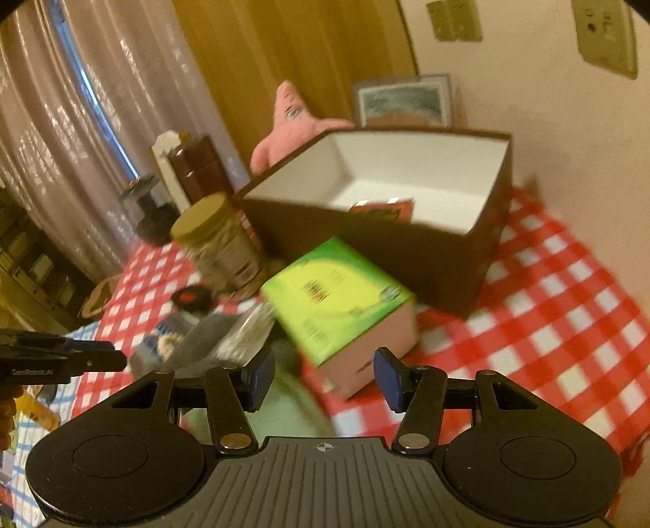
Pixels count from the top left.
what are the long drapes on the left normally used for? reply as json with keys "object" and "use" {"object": "curtains", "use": "covering a window to block light and give privacy"}
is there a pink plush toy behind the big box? yes, a pink plush toy is sitting behind it.
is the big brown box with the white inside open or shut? open at the top
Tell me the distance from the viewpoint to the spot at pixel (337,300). Looks like 0.261 m.
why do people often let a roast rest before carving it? resting helps the meat hold on to its juices when it's cut.
